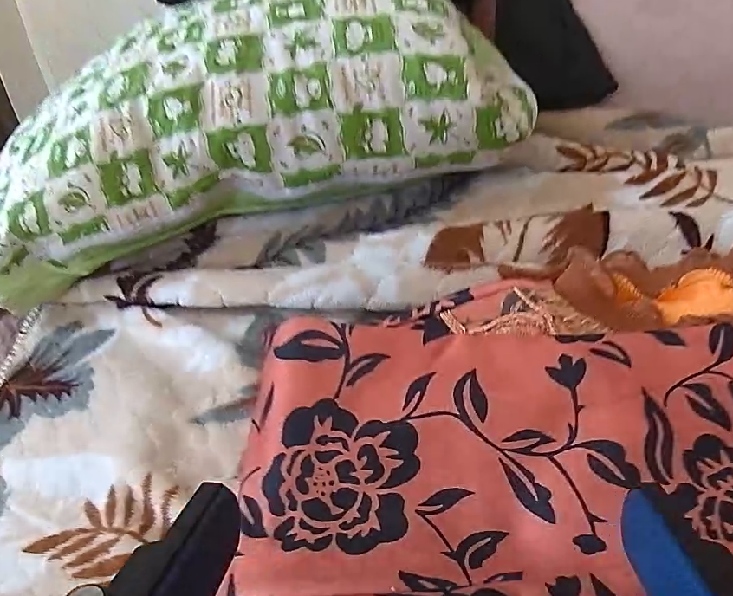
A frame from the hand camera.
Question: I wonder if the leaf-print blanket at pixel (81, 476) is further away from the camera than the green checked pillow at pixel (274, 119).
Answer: no

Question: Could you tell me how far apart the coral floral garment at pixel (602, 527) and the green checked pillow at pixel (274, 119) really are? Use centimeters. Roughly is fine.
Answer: ~33 cm

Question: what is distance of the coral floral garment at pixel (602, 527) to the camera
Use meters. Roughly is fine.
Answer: ~0.18 m

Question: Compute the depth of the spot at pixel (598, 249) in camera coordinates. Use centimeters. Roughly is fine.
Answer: ~33 cm

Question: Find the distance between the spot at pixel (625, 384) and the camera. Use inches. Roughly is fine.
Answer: ~9 in

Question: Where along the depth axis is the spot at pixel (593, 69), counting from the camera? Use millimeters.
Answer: ~427 mm

